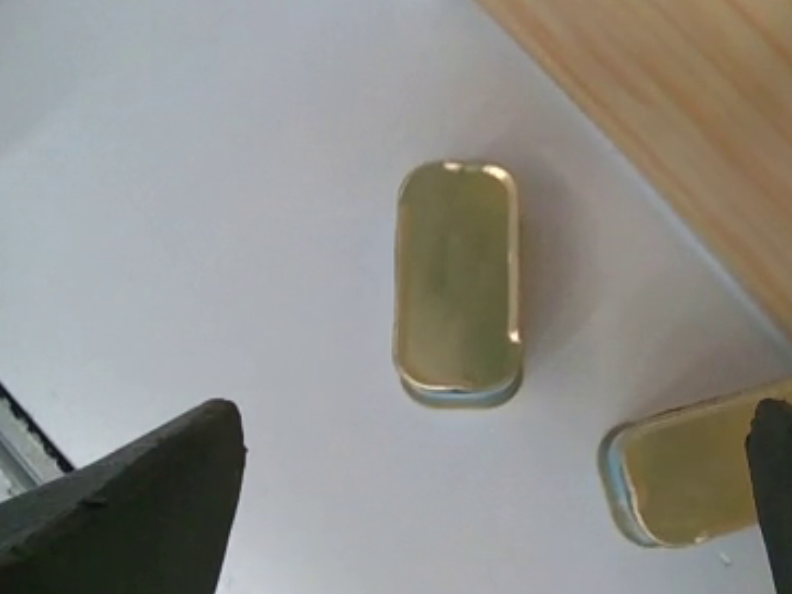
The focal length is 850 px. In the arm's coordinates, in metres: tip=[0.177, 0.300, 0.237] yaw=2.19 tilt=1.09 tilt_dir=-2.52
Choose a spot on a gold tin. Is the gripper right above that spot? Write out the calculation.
Gold tin: pixel (458, 338)
Going straight down, the gripper lands at: (492, 461)
Gap right in the picture ≈ -0.014 m
Gap up in the picture ≈ 0.046 m
Picture right, in the arm's axes = (cos(yaw), sin(yaw)) = (cos(2.19), sin(2.19)) = (-0.580, 0.814)
Picture up, in the arm's axes = (-sin(yaw), cos(yaw)) = (-0.814, -0.580)
Move = gap right × picture right + gap up × picture up = -0.014 × (-0.580, 0.814) + 0.046 × (-0.814, -0.580) = (-0.029, -0.038) m
New position = tip + move = (0.177, 0.300) + (-0.029, -0.038) = (0.148, 0.262) m
Length of the move = √((-0.029)² + (-0.038)²) = 0.048 m
Lined up (within 0.02 m)? 0.048 ≥ 0.02, so no
